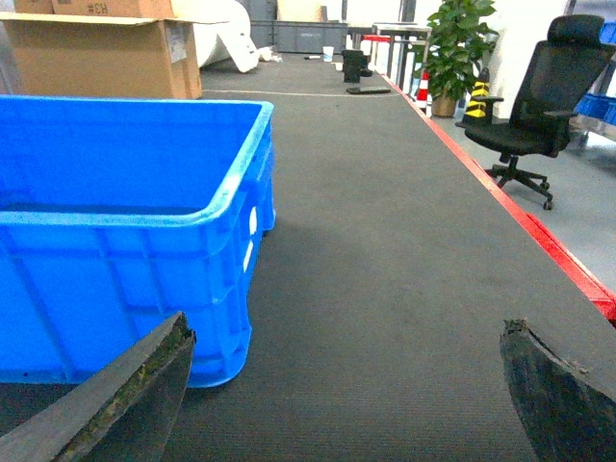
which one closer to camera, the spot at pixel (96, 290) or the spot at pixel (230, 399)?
The spot at pixel (96, 290) is closer to the camera.
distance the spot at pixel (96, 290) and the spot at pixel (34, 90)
Close to 116.7 centimeters.
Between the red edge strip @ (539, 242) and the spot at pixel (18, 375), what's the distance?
It comes to 63.4 centimeters.
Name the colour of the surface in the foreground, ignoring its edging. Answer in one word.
Black
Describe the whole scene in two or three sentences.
A large blue plastic bin sits on a dark, flat surface, with two dark gripper fingers reaching in from the bottom corners. A red strip runs along the right side of the surface, and a black office chair stands beyond it. Cardboard boxes, a potted plant and wooden-framed structures are visible in the background.
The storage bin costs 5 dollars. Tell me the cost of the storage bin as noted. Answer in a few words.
5 dollars
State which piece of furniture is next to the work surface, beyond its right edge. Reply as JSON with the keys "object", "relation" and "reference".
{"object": "office chair", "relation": "next to", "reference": "work surface"}
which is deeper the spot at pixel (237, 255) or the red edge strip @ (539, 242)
The red edge strip @ (539, 242), it's more distant.
